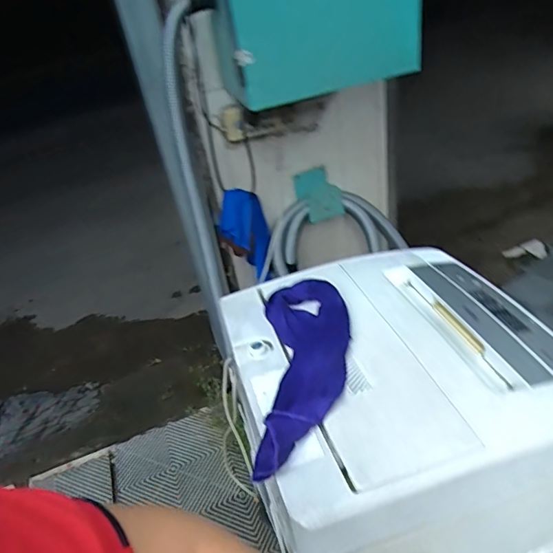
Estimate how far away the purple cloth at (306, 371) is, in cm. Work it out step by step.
Opposite edges: (288, 287), (274, 475)
Physical size ~ 28.2 cm
Size in pixels = sqrt((288 - 274)**2 + (475 - 287)**2) = 189 px
Focal length ~ 470 px
Depth = focal length * physical size / size in pixels = 470 * 28.2 / 189 = 70.1 cm
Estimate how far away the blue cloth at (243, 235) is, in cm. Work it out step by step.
Opposite edges: (226, 190), (258, 279)
Physical size ~ 25.6 cm
Size in pixels = sqrt((258 - 226)**2 + (279 - 190)**2) = 95 px
Depth = focal length * physical size / size in pixels = 470 * 25.6 / 95 = 126.7 cm
